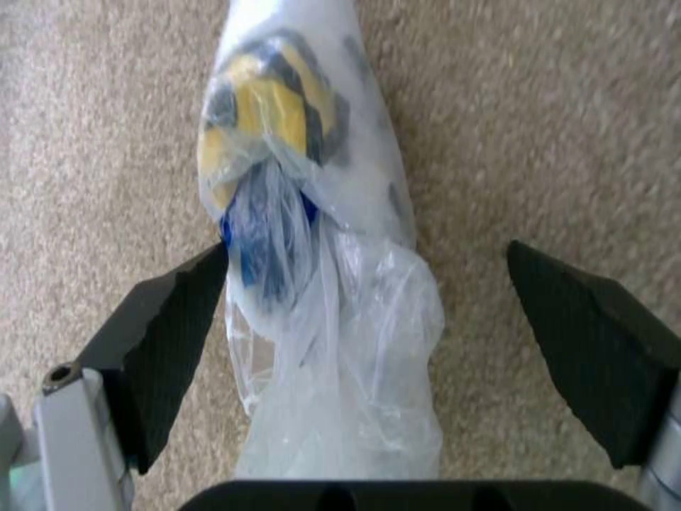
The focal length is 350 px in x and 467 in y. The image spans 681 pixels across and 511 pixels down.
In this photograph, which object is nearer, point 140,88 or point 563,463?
point 563,463

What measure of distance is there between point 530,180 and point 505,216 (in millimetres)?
14

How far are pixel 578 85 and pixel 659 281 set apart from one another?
2.34 inches

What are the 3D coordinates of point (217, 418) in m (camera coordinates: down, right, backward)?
(0.069, -0.071, -0.197)

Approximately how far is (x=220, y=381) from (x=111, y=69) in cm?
17.4

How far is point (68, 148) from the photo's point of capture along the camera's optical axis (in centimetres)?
25.0

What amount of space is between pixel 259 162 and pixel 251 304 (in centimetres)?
4.0

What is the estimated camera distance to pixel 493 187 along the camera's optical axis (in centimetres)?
14.1

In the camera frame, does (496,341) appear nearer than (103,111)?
Yes

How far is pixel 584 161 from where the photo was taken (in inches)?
5.02

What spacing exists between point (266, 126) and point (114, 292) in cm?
17.4

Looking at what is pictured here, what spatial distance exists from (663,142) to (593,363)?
75mm

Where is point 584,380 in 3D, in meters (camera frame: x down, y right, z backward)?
(0.025, 0.065, -0.091)

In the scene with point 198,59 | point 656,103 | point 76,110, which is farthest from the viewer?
point 76,110

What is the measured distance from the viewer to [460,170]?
5.74 inches

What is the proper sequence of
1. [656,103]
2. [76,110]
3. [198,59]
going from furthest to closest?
[76,110] > [198,59] > [656,103]

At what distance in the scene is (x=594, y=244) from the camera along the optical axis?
0.415ft

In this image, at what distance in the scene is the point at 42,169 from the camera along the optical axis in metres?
0.259

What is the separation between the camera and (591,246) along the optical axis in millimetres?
127

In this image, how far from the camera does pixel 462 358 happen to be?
0.147 meters

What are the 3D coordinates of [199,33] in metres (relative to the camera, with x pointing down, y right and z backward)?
(-0.097, -0.082, -0.199)

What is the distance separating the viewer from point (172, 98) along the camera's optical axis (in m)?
0.210

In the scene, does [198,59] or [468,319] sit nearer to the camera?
[468,319]
